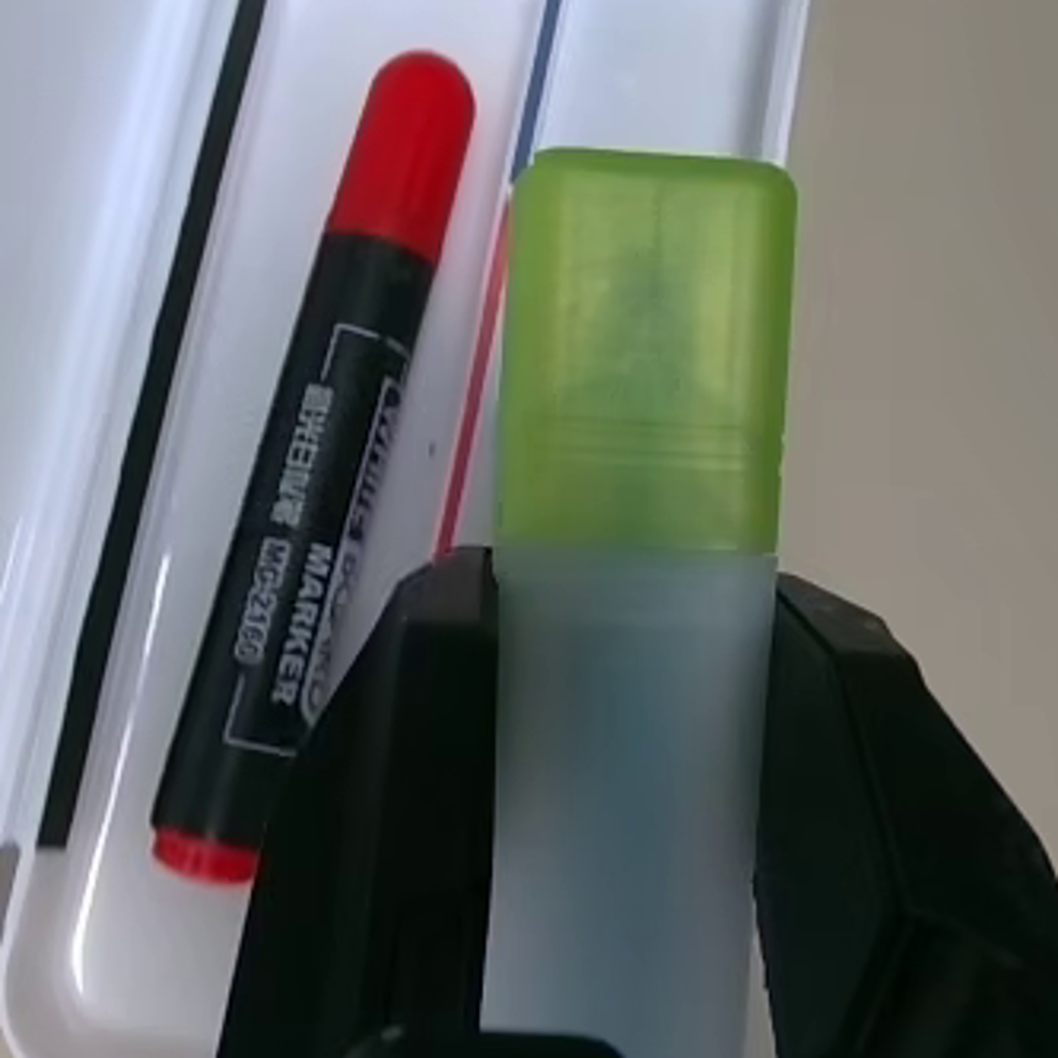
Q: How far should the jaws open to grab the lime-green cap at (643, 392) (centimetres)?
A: 2.5 cm.
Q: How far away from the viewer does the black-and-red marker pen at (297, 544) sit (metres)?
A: 0.173 m.
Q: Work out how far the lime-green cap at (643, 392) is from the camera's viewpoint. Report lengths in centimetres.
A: 10.8 cm.
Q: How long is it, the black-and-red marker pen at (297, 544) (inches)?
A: 4.9 in.
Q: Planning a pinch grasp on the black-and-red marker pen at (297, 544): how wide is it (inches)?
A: 0.7 in.
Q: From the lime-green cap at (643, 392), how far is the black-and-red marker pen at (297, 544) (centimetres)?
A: 7.8 cm.
